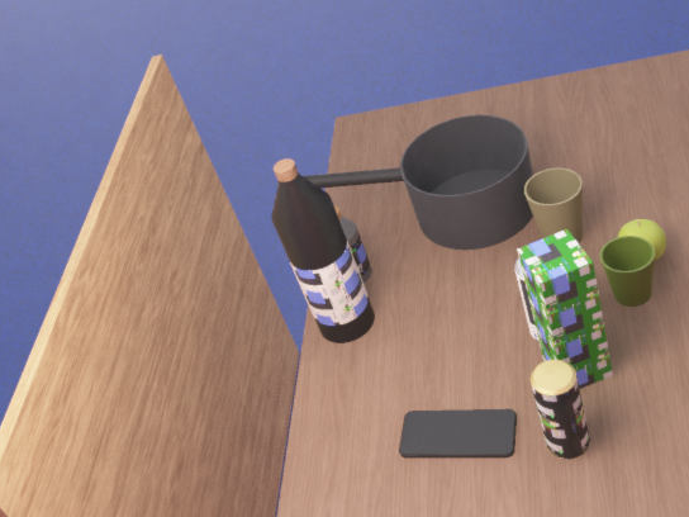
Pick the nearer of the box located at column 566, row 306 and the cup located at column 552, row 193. the box
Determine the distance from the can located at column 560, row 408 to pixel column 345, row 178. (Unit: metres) roughly 0.56 m
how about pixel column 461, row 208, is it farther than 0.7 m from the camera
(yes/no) yes
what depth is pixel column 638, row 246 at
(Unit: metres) roughly 1.40 m
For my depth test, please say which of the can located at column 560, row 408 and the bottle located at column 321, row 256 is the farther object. the bottle
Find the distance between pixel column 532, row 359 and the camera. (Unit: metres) roughly 1.39 m
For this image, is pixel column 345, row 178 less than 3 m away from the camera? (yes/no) yes
